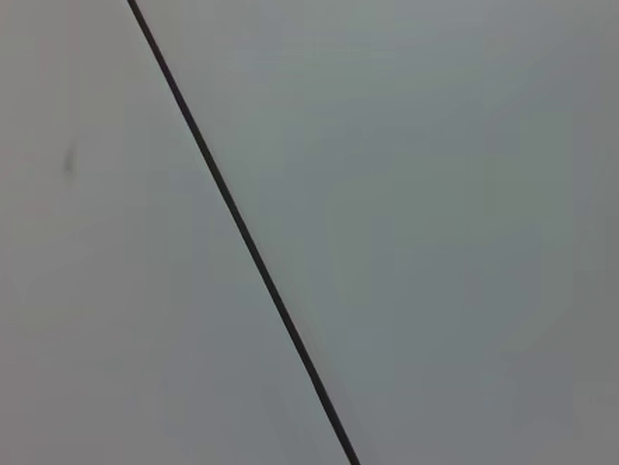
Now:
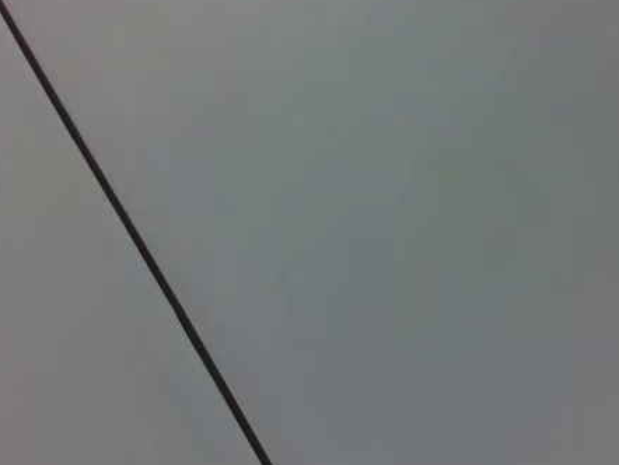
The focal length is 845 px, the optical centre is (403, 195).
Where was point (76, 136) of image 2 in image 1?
[227, 196]
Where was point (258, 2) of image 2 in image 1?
[409, 68]
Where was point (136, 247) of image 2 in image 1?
[278, 310]
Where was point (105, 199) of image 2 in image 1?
[251, 260]
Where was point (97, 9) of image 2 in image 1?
[254, 71]
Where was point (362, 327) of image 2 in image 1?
[501, 412]
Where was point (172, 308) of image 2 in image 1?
[310, 377]
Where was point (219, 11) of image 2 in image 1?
[370, 77]
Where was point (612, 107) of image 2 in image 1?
out of view
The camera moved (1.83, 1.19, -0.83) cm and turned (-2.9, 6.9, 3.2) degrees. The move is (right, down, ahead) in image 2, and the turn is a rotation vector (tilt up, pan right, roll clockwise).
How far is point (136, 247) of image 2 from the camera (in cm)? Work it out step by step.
Same point in image 1: (278, 310)
Lens distortion: small
Corrected for the turn = (278, 310) rotated by (2.9, -6.9, -3.2) degrees = (178, 279)
Shift in x = 178 − 136 = 42 px
Pixels from centre = 178 − 403 = -225 px
Depth = (focal length × move right − pixels from centre × move ahead) ÷ shift = (845 × 1.83 − (-225) × (-0.83)) ÷ 42 = (1546.35 − 186.75) ÷ 42 = 1359.6 ÷ 42 = 32.4 cm
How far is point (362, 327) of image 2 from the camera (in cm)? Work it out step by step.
Same point in image 1: (501, 412)
Lens distortion: small
Corrected for the turn = (501, 412) rotated by (2.9, -6.9, -3.2) degrees = (409, 363)
Shift in x = 409 − 362 = 47 px
Pixels from centre = 409 − 403 = 6 px
Depth = (focal length × move right − pixels from centre × move ahead) ÷ shift = (845 × 1.83 − 6 × (-0.83)) ÷ 47 = (1546.35 − (-4.98)) ÷ 47 = 1551.33 ÷ 47 = 33.0 cm
